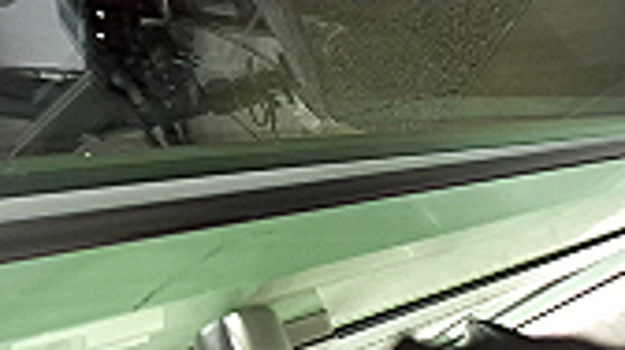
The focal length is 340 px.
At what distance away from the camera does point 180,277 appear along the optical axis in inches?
7.17

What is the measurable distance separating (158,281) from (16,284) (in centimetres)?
5.8

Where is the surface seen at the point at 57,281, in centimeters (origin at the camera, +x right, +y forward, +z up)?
(-11.9, 15.8, -5.0)

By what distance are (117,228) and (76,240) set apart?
0.018m

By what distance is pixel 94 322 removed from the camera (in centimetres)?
16.7

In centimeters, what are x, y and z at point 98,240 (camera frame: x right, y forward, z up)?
(-10.6, 16.7, -3.2)

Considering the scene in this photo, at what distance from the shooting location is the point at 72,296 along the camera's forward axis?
0.161 m

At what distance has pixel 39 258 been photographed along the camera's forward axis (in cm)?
15.4

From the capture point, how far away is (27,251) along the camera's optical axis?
0.503ft

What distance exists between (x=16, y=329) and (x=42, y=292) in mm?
18

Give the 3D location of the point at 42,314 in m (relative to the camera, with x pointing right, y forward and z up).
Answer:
(-0.124, 0.155, -0.064)

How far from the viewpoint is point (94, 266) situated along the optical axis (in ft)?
0.541

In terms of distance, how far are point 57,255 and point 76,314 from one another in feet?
0.101

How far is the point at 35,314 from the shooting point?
0.504 feet

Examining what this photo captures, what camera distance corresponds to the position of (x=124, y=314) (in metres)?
0.176

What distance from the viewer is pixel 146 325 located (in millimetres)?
193
